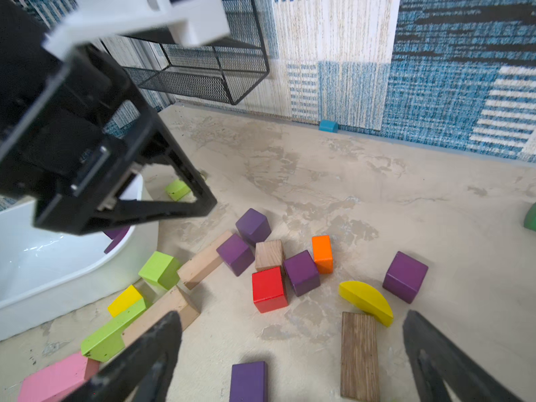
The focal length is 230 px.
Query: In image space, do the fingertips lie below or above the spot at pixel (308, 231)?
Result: Below.
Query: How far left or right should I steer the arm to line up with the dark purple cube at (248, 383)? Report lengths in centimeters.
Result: 3.8 cm to the left.
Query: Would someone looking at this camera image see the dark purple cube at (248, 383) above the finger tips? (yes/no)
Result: No.
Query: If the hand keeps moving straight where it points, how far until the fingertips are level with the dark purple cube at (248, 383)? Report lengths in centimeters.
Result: Roughly 4.3 cm.
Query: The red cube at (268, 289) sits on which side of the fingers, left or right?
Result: Left.
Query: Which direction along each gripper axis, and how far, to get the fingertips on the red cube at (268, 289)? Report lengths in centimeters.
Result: 2.6 cm to the left, 8.7 cm down, 10.1 cm forward.
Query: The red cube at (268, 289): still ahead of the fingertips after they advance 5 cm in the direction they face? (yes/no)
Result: Yes.
